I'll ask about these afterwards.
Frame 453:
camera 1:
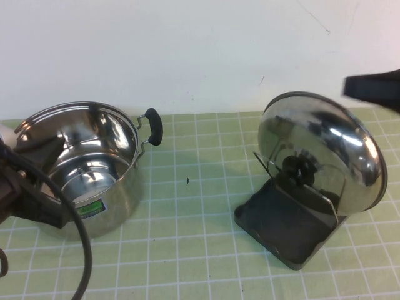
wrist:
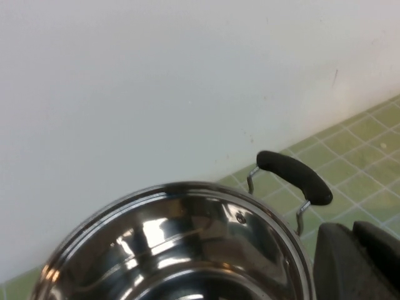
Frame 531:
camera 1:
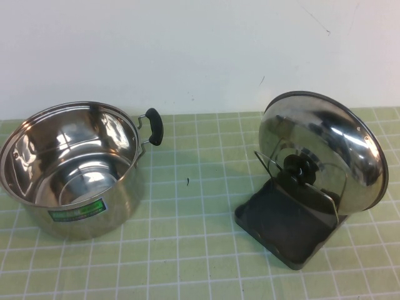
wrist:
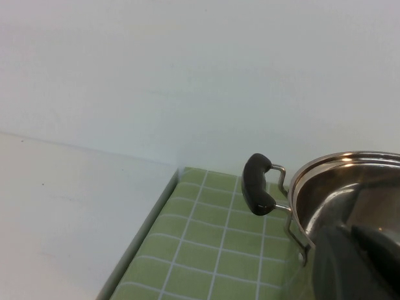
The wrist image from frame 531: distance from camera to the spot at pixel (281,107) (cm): 58.5
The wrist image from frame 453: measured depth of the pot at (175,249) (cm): 42.2
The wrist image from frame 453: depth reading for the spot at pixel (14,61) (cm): 32.2
